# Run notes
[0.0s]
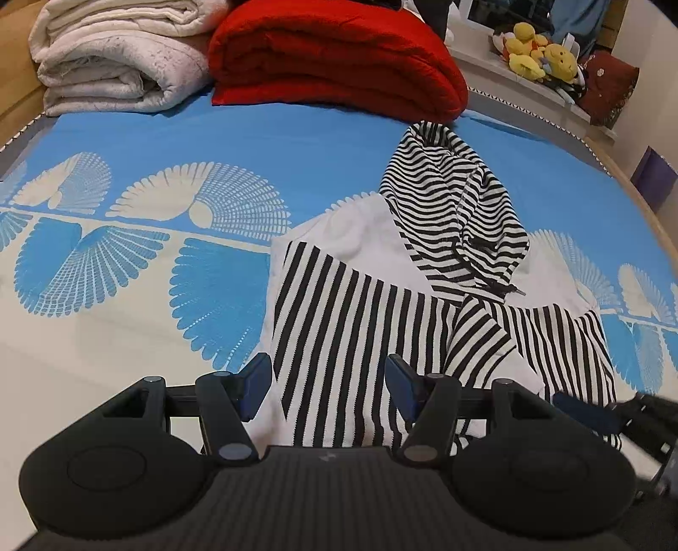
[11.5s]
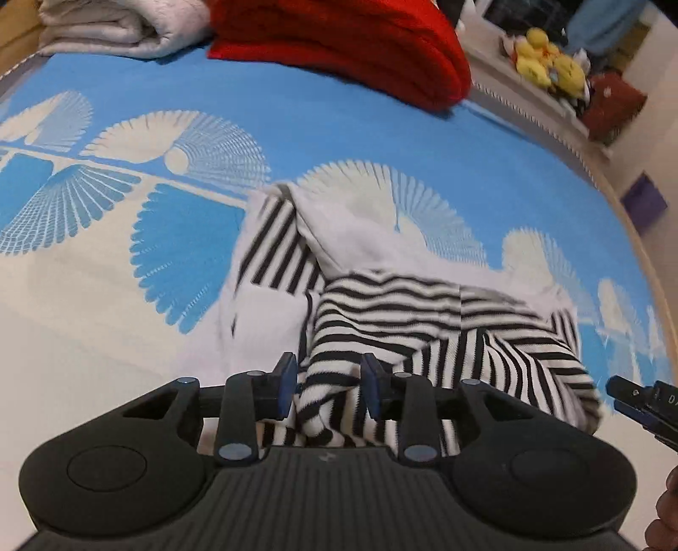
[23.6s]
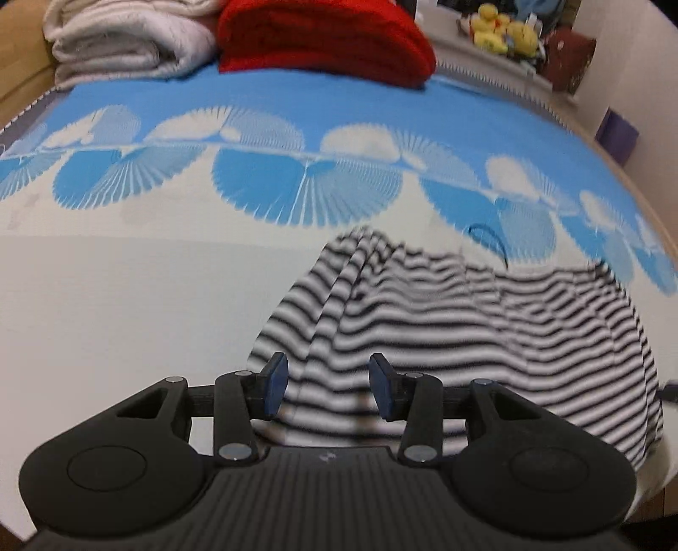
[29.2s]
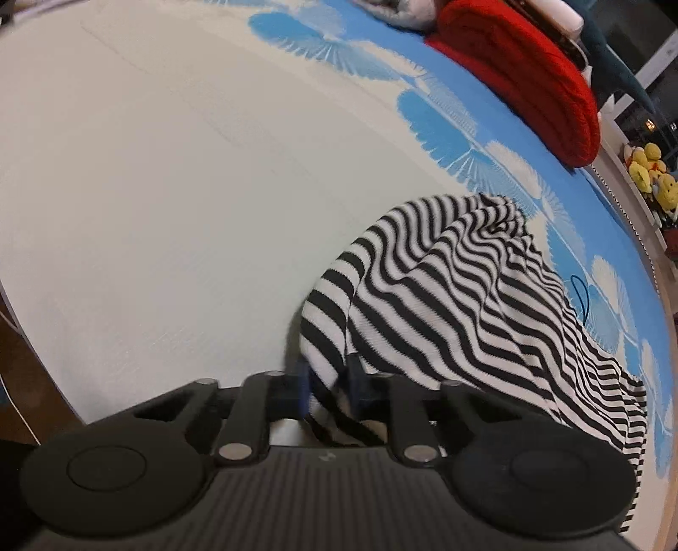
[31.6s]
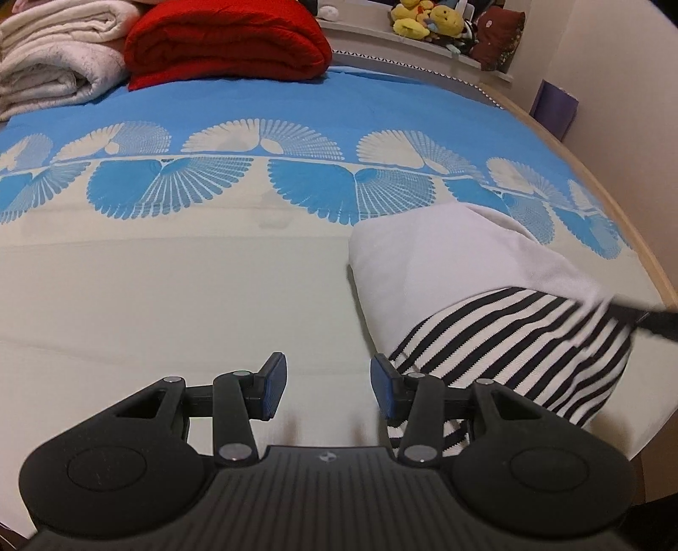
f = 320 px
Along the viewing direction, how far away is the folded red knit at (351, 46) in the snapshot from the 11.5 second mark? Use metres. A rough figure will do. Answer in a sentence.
Measured from the camera, the folded red knit at (351, 46) in the snapshot from the 11.5 second mark is 0.50 m away.
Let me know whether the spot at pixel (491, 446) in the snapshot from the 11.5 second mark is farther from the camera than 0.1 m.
Nope.
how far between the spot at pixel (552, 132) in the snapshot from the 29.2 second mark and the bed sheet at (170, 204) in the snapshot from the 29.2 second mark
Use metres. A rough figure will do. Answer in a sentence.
Measured point to point, the spot at pixel (552, 132) in the snapshot from the 29.2 second mark and the bed sheet at (170, 204) in the snapshot from the 29.2 second mark are 0.92 m apart.
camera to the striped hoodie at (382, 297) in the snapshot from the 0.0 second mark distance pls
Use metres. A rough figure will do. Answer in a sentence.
The distance from the camera to the striped hoodie at (382, 297) in the snapshot from the 0.0 second mark is 0.33 m.
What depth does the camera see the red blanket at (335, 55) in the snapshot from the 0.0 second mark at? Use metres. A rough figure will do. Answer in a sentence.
Relative to the camera, the red blanket at (335, 55) in the snapshot from the 0.0 second mark sits at a depth of 0.50 m.
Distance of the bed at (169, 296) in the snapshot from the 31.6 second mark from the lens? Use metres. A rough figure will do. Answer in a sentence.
Relative to the camera, the bed at (169, 296) in the snapshot from the 31.6 second mark sits at a depth of 0.29 m.
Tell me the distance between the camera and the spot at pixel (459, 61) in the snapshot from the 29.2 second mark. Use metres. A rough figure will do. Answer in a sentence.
The camera sees the spot at pixel (459, 61) in the snapshot from the 29.2 second mark at a depth of 0.65 m.
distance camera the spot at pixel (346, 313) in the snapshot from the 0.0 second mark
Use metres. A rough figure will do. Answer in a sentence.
The camera is separated from the spot at pixel (346, 313) in the snapshot from the 0.0 second mark by 0.32 m.
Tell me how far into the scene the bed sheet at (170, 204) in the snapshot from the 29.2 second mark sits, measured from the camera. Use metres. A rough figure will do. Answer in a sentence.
Looking through the camera, the bed sheet at (170, 204) in the snapshot from the 29.2 second mark is about 0.20 m away.
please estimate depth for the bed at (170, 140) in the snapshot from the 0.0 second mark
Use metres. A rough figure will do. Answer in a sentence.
The distance from the camera to the bed at (170, 140) in the snapshot from the 0.0 second mark is 0.49 m.
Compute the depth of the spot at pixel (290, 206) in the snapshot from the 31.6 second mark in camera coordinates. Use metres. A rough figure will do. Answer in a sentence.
Looking through the camera, the spot at pixel (290, 206) in the snapshot from the 31.6 second mark is about 0.40 m away.
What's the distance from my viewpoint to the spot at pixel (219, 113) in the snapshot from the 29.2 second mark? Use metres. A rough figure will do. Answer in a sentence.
The depth of the spot at pixel (219, 113) in the snapshot from the 29.2 second mark is 0.25 m.
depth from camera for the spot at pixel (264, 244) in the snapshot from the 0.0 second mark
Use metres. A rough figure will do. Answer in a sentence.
Along the camera's viewing axis, the spot at pixel (264, 244) in the snapshot from the 0.0 second mark is 0.37 m out.
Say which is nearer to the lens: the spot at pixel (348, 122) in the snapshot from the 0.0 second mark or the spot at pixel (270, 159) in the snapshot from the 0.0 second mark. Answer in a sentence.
Between the spot at pixel (348, 122) in the snapshot from the 0.0 second mark and the spot at pixel (270, 159) in the snapshot from the 0.0 second mark, the one that comes first in depth is the spot at pixel (270, 159) in the snapshot from the 0.0 second mark.
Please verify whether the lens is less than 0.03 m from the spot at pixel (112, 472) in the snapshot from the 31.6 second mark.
Nope.
